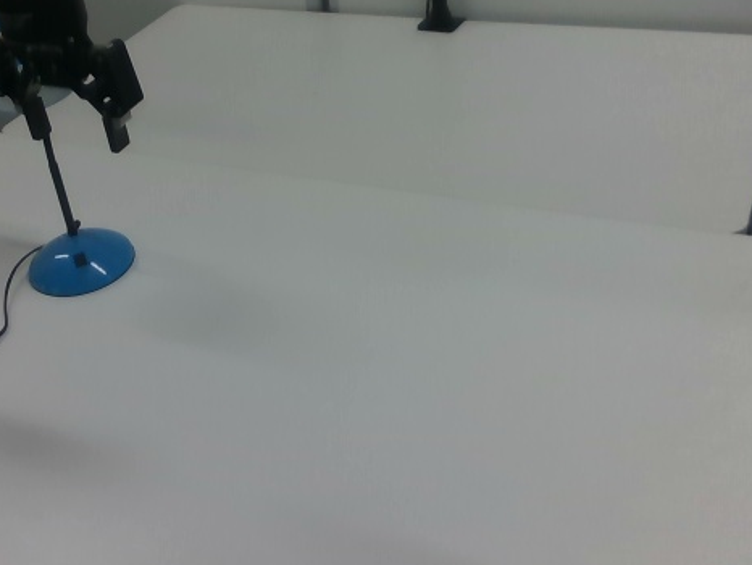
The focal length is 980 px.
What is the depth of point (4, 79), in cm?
90.0
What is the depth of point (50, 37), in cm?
82.0
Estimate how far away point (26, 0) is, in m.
0.80
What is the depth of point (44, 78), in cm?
87.4
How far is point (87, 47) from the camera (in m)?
0.84
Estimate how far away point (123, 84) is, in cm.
86.1
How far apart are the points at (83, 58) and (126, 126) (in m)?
0.07
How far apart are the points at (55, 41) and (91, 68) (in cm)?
4.8
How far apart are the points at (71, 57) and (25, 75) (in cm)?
5.8
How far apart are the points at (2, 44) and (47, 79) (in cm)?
5.5
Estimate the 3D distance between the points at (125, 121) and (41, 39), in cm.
10.6
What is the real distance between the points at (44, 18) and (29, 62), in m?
0.06
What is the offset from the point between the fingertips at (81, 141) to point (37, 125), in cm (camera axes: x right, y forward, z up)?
-4.3, 0.7, 1.6
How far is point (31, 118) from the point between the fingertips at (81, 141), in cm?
5.1
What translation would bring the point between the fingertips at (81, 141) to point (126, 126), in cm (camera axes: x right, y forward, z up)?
4.8, -3.3, 1.0
